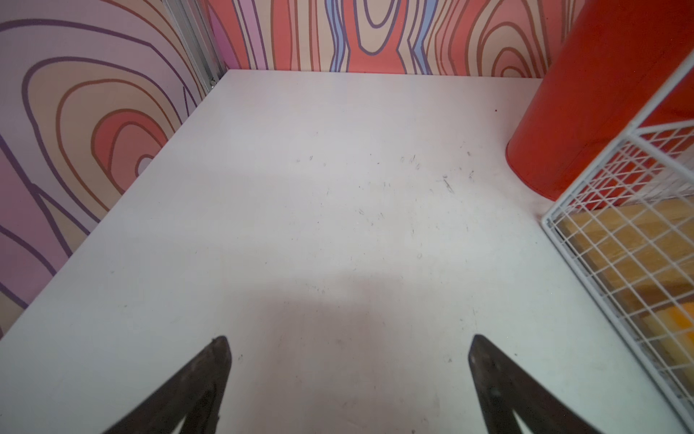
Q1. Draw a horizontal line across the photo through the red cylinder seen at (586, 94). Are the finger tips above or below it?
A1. below

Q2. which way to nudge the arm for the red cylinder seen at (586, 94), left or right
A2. right

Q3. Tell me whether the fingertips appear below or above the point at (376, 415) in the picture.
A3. above

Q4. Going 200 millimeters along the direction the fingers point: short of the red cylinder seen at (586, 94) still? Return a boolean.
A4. false

